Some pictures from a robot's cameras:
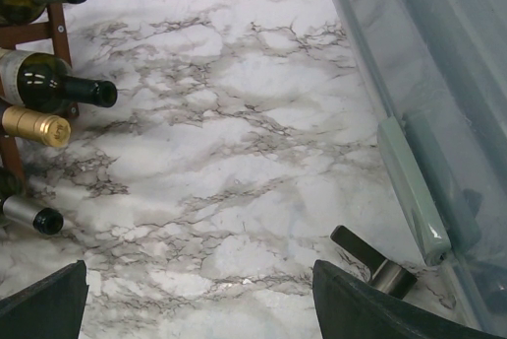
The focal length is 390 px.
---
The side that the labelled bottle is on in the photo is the left.
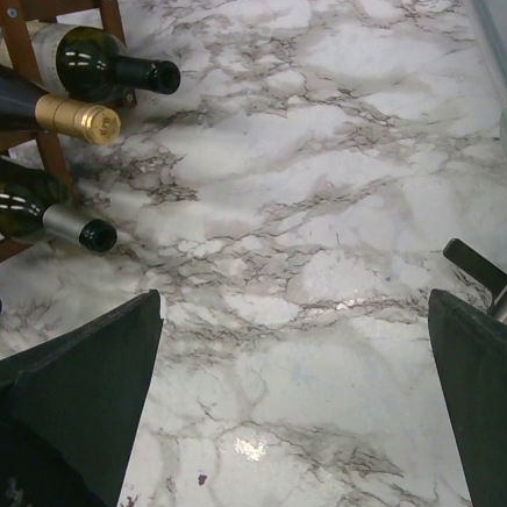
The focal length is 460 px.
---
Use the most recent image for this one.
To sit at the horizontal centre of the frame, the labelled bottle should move right.
